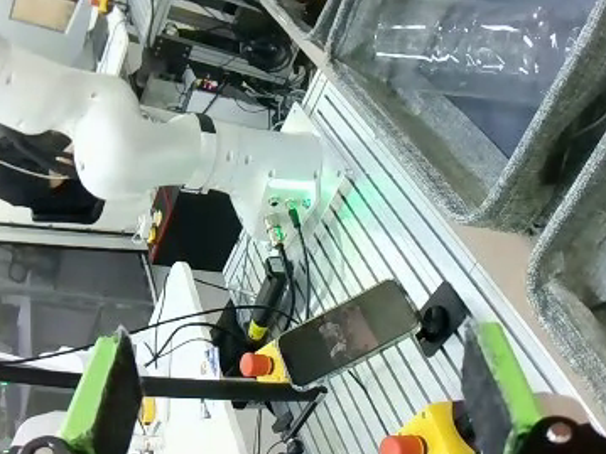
[request] Find the distance between the surface at (174, 351) and the surface at (152, 441). (Unit: mm)
[reply] 295
[request] From where this photo was taken, how far away is the surface at (392, 178) in mm?
[reply] 854
[request] Does the surface at (449, 66) or the surface at (275, 179) sit farther from the camera?
[reply] surface at (275, 179)
[request] Please determine how far apart the surface at (449, 66) and the surface at (392, 178) are. (Unit: mm)
[reply] 305
[request] camera to the surface at (174, 351) distance pls
(Unit: mm)
[reply] 1158
[request] Tell me the distance between the camera and the surface at (152, 441). (Unit: mm)
[reply] 1301
[request] does the surface at (233, 390) sit further than 2000 mm away from the lens
(yes/no)
[reply] No
[request] Can you measure the surface at (223, 331) to the surface at (275, 179) in mm?
[reply] 305
